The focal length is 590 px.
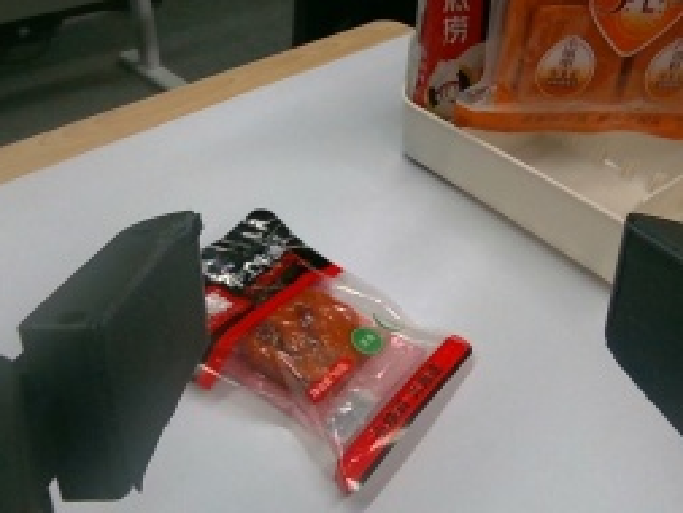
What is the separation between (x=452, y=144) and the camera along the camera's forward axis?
40.1 cm

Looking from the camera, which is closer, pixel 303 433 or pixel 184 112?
pixel 303 433

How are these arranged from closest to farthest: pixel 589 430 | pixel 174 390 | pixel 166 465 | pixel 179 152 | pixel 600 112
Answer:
1. pixel 174 390
2. pixel 166 465
3. pixel 589 430
4. pixel 600 112
5. pixel 179 152

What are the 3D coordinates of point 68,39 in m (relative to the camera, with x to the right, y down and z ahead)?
(-0.941, -0.751, 2.096)

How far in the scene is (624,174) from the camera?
17.47 inches

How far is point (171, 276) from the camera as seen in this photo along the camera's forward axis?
0.09m

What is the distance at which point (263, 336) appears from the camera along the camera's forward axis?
290 millimetres

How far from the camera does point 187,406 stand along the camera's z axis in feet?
0.92

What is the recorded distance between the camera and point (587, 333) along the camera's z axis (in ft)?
1.09

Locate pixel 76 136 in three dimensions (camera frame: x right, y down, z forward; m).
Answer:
(-0.203, -0.092, 0.463)

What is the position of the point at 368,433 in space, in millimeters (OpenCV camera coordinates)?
(12, 80, 262)

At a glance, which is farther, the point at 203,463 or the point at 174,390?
the point at 203,463

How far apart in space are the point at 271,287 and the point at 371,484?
121 millimetres

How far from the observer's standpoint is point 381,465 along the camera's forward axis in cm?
26.4

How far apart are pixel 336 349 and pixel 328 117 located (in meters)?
0.27

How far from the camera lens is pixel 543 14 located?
13.49 inches

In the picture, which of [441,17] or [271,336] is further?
[441,17]

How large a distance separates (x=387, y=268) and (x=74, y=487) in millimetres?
294

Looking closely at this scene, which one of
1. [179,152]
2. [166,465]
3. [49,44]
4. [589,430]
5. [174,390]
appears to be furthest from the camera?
[49,44]

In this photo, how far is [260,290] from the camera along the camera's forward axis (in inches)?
12.81

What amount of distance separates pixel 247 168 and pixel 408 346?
197mm

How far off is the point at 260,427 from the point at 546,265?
21.0cm

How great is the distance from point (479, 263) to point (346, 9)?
134.1 centimetres
